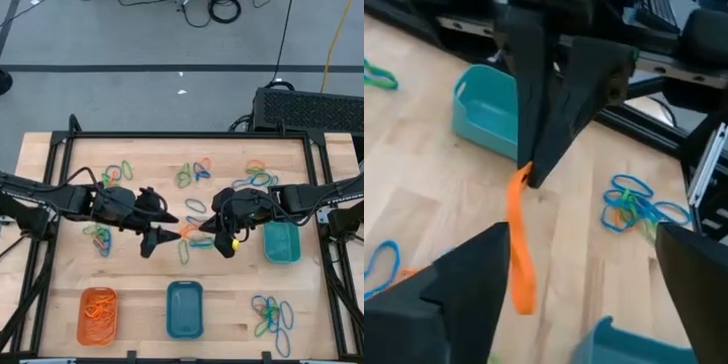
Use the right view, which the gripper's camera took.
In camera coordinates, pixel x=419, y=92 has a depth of 0.47 m.
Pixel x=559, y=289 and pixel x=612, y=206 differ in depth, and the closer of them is pixel x=559, y=289.
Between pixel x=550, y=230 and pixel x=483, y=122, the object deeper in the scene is pixel x=483, y=122.
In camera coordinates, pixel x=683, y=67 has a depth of 0.17 m.
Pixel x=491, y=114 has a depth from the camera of 0.49 m.
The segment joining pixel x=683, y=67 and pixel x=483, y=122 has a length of 0.35 m.
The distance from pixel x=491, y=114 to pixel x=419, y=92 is 0.10 m.
